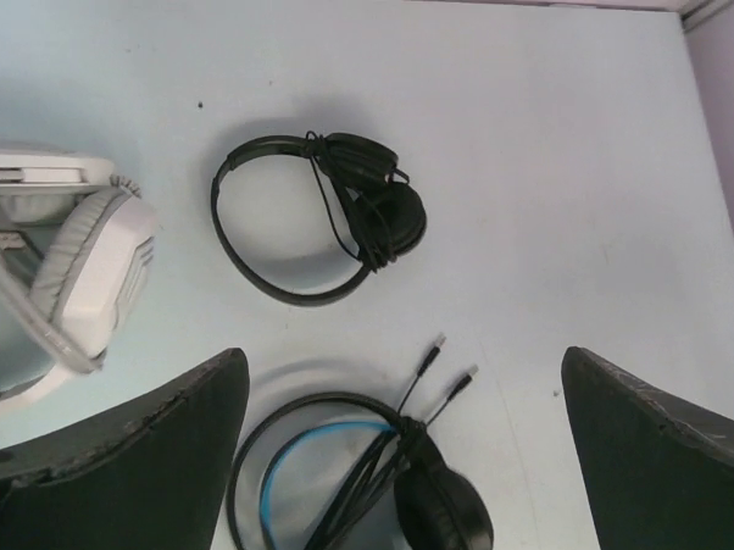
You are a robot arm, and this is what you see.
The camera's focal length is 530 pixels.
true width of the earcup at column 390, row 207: 5.3 cm
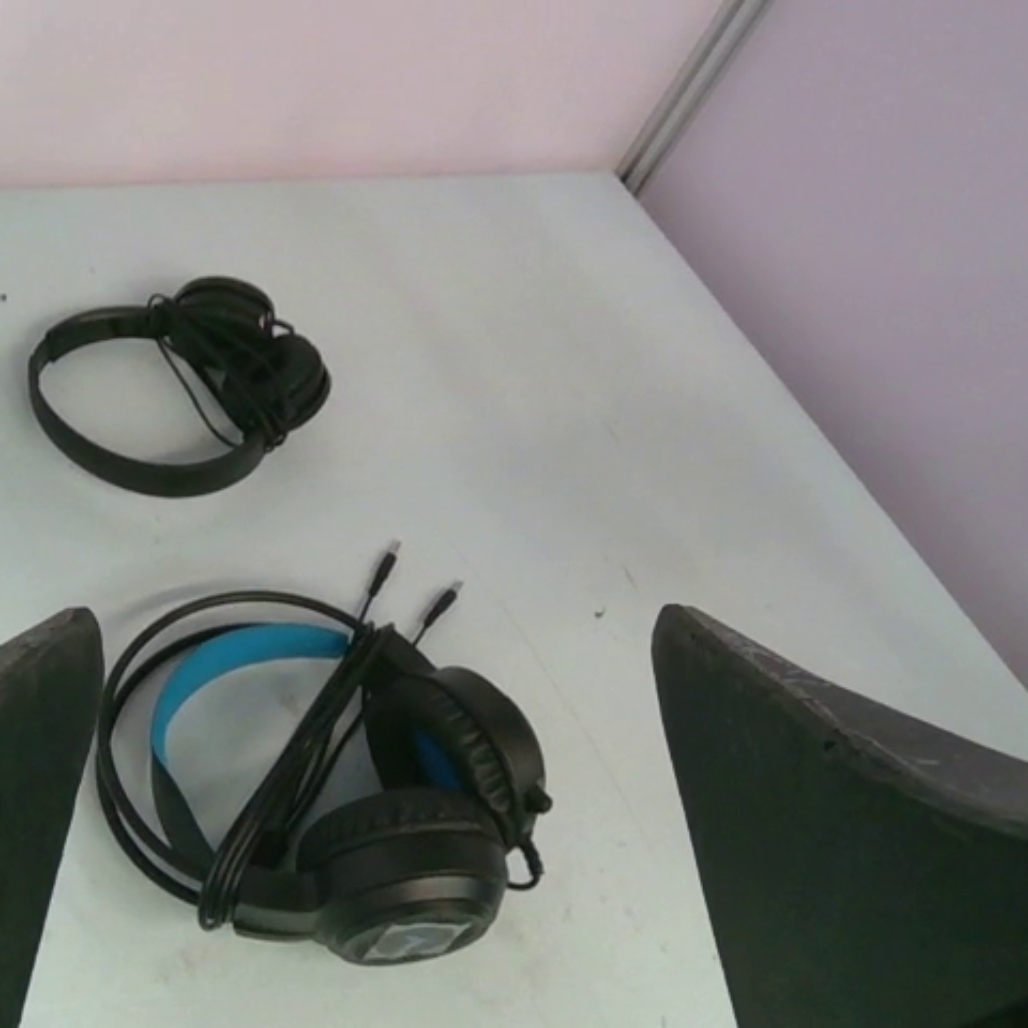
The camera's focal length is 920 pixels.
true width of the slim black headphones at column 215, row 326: 17.6 cm
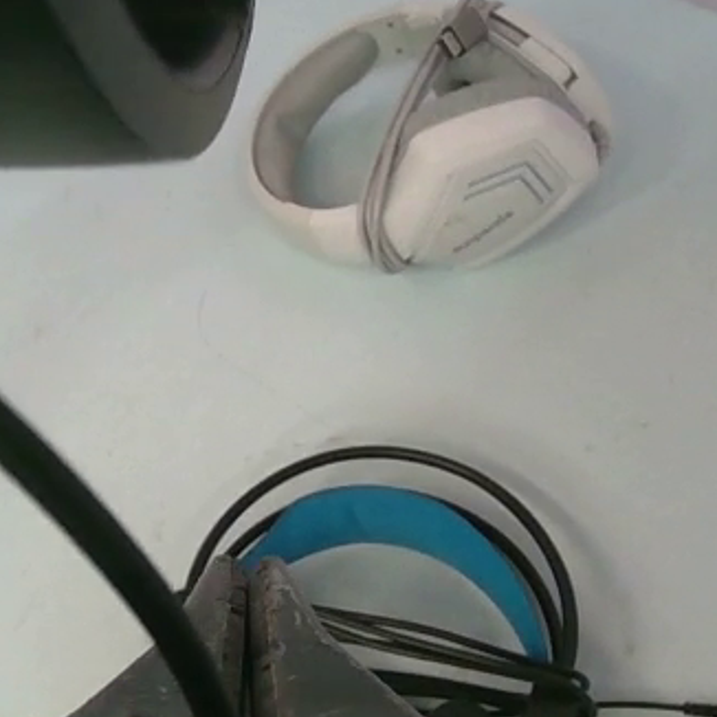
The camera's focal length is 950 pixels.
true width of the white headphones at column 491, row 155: 17.0 cm
